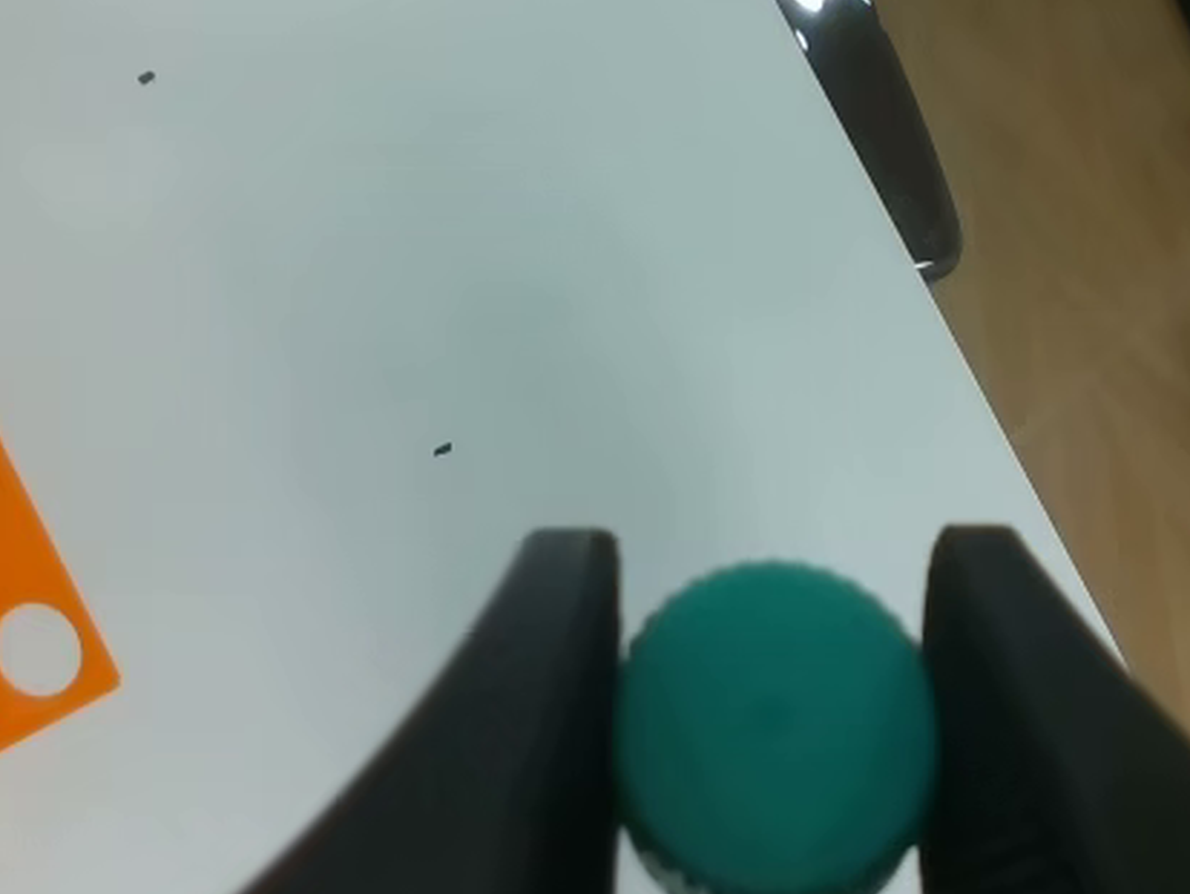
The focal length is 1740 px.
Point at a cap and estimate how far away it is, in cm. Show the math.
Location: (777, 699)
Edges: (616, 735), (935, 735)
Size in pixels = 935 - 616 = 319 px
Actual size: about 1.9 cm
Depth = focal length * actual size / size in pixels = 1740 * 1.9 / 319 = 10.4 cm
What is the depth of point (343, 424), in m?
0.40
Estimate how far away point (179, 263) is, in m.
0.38
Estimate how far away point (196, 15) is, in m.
0.41
